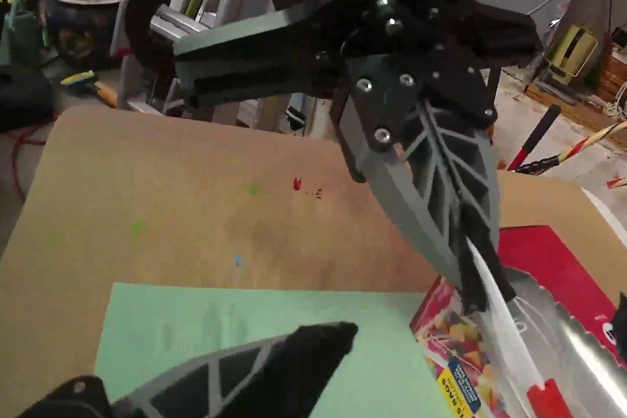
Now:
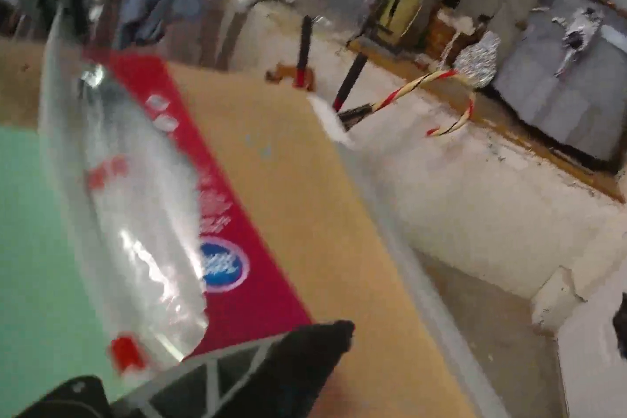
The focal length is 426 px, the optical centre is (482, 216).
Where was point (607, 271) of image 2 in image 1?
out of view
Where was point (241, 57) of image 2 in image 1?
hidden
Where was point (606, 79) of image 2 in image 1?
out of view
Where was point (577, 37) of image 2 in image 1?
out of view
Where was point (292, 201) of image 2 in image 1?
out of view
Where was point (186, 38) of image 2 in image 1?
hidden
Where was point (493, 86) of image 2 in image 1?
out of view
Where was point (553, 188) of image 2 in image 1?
out of view
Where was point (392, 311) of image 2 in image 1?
out of view
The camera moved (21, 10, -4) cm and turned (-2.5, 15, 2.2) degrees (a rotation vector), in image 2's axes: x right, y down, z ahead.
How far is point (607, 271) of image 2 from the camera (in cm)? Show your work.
In image 1: out of view, so can't triangulate
Estimated depth ≈ 157.5 cm
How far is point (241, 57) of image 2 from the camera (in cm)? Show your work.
In image 1: hidden, so can't triangulate
Estimated depth ≈ 133.3 cm
